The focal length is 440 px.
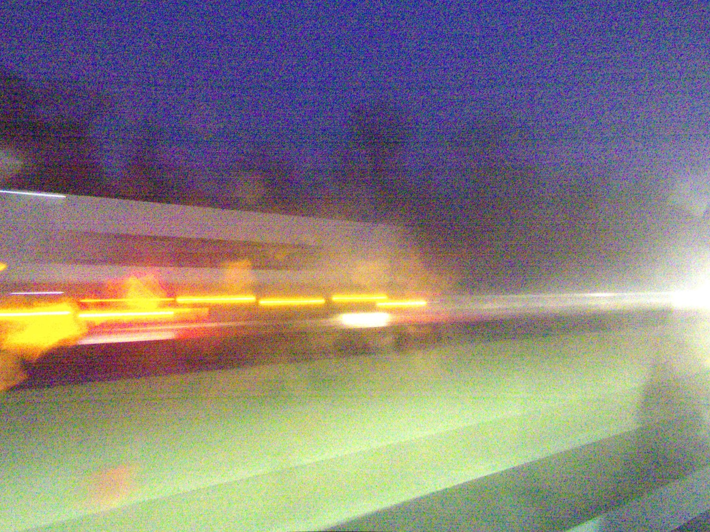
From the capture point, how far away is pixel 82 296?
12.4 metres

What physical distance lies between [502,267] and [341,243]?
41.8 m

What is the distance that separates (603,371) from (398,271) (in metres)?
14.2

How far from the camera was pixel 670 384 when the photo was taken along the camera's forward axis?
508cm

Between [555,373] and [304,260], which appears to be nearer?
[555,373]

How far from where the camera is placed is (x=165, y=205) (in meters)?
13.8

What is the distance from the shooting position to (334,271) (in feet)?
55.7

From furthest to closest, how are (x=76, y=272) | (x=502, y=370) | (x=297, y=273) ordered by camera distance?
(x=297, y=273), (x=76, y=272), (x=502, y=370)

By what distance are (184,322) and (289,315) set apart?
12.2 ft

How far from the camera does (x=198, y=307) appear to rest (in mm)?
14167

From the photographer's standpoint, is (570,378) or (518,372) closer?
(518,372)

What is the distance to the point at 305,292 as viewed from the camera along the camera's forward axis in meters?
16.3

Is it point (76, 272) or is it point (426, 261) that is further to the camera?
point (426, 261)

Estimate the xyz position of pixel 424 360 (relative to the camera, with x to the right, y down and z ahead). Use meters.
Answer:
(0.52, 0.68, 3.29)

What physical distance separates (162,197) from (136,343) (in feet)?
35.8

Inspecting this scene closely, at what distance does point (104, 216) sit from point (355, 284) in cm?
911

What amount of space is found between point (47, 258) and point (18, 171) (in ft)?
63.7

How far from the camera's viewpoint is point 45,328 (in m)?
12.0

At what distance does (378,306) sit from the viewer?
58.7ft

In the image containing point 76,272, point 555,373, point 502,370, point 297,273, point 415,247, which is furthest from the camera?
point 415,247

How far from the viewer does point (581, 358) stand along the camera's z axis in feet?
14.2

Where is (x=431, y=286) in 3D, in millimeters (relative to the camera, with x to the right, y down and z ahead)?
(3350, 871, 19161)

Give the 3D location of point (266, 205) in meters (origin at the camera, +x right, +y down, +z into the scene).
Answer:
(-3.18, -2.08, 15.55)
